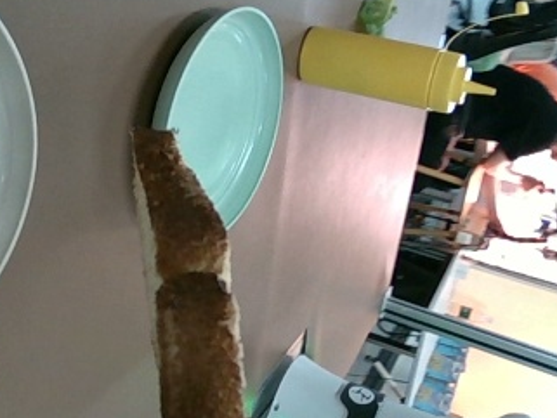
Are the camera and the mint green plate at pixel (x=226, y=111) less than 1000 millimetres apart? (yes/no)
yes

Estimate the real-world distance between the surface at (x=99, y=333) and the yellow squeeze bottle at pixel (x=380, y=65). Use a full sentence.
The real-world distance between the surface at (x=99, y=333) and the yellow squeeze bottle at pixel (x=380, y=65) is approximately 373 millimetres.

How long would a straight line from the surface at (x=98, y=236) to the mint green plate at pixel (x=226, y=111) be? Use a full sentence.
The surface at (x=98, y=236) and the mint green plate at pixel (x=226, y=111) are 177 millimetres apart.

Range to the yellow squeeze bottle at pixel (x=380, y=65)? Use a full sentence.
Measured from the camera, the yellow squeeze bottle at pixel (x=380, y=65) is 670 millimetres away.

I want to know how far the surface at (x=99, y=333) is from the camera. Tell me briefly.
The scene depth at the surface at (x=99, y=333) is 513 millimetres.

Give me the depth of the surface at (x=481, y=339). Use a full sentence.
Along the camera's viewing axis, the surface at (x=481, y=339) is 1569 millimetres out.

